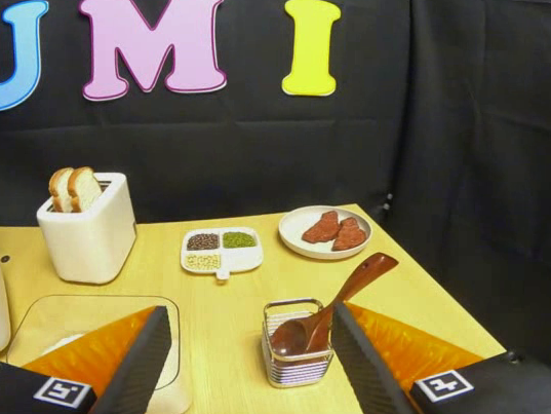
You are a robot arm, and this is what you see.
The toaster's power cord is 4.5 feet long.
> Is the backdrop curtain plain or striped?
Plain
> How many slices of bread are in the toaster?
There are two slices of bread in the toaster.
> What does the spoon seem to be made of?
It seems to be made of wood.
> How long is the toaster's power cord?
The toaster's power cord is 4.5 feet long.
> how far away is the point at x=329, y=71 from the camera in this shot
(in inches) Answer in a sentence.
The z-distance from the camera to the point at x=329, y=71 is 33.0 inches.
